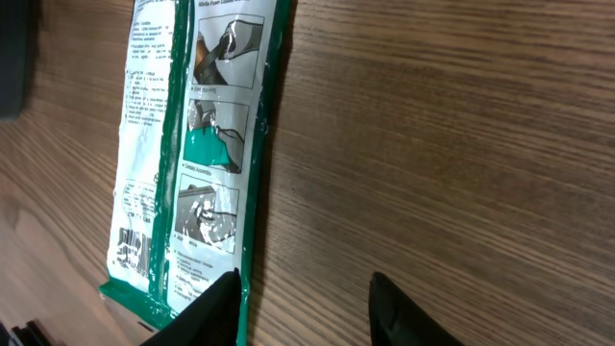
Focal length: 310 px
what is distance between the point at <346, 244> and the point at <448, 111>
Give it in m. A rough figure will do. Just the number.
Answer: 0.08
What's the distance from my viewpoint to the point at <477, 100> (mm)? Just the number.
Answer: 129
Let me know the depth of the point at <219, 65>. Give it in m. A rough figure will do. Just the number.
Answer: 0.18
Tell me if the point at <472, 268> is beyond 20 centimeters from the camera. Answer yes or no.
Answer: No.
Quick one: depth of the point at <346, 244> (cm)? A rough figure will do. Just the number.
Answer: 16
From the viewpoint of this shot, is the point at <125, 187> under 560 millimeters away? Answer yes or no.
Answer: Yes.
